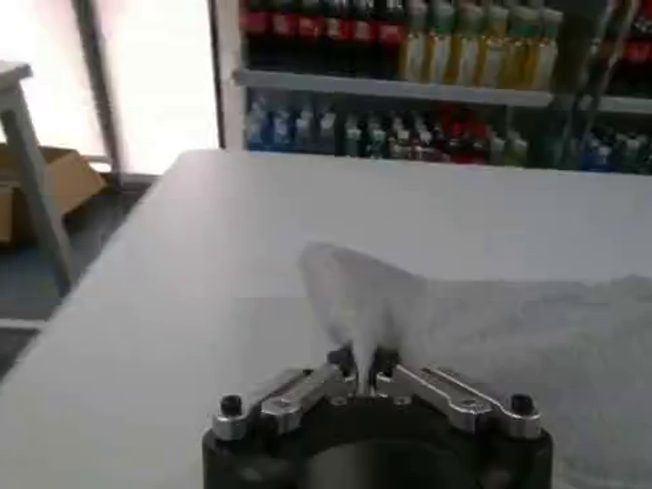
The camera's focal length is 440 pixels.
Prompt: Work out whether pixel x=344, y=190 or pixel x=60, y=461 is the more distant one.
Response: Pixel x=344, y=190

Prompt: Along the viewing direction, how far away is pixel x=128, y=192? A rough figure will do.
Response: 2041 mm

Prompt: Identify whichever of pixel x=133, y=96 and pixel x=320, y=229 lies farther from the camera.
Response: Pixel x=133, y=96

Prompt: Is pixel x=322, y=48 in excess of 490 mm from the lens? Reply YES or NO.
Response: YES

